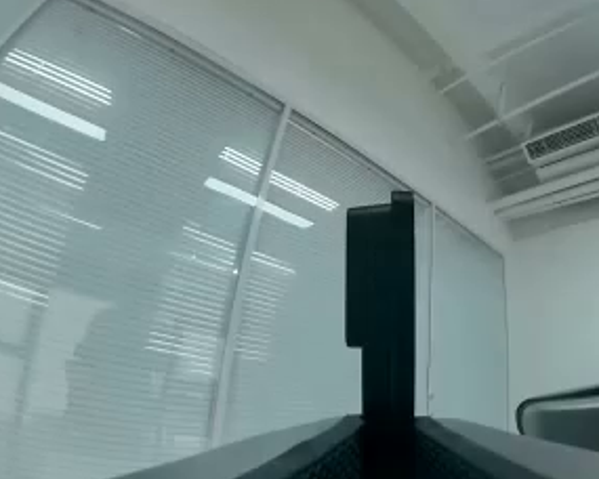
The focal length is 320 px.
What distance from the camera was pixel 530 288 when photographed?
2162 mm

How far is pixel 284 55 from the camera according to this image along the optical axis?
152.0 cm

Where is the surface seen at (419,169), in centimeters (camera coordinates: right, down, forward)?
(74.8, -46.5, 190.8)

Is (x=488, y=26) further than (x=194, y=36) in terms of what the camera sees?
Yes

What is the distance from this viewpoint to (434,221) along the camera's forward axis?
1.874 metres

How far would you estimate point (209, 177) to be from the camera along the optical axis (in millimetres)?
1187

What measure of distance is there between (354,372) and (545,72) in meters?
2.468

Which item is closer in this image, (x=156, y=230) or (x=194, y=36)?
(x=156, y=230)

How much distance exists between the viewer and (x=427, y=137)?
82.07 inches

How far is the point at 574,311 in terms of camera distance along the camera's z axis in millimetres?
1795

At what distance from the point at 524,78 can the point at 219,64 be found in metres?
2.131

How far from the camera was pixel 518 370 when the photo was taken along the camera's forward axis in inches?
76.24

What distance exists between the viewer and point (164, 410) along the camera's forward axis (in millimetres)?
894

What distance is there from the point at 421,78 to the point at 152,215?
87.90 inches

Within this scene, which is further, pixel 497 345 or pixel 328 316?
pixel 497 345

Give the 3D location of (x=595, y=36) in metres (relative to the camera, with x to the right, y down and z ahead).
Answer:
(1.896, -1.476, 1.373)

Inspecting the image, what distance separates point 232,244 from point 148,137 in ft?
1.571

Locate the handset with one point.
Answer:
(377, 360)
